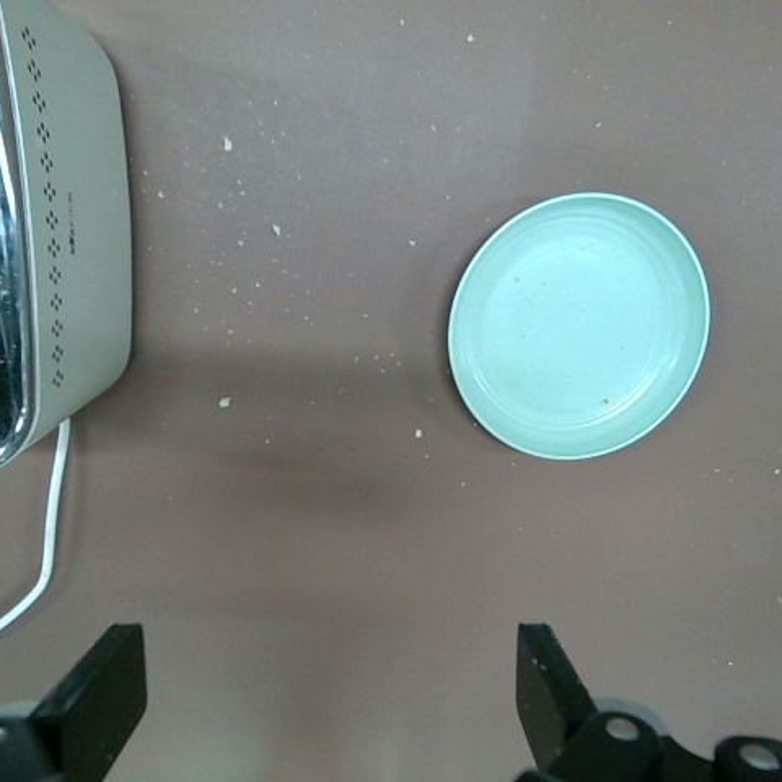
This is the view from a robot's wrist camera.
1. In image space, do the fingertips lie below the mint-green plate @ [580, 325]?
Yes.
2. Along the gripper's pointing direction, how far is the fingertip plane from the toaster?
About 11.8cm.
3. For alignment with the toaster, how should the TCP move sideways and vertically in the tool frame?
Left 14.2cm / up 18.6cm.
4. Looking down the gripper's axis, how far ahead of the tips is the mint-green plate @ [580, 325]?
About 32.9cm.
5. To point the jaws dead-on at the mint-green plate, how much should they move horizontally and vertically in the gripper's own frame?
Right 16.9cm / up 9.0cm.
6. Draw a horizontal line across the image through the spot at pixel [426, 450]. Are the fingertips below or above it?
Below.
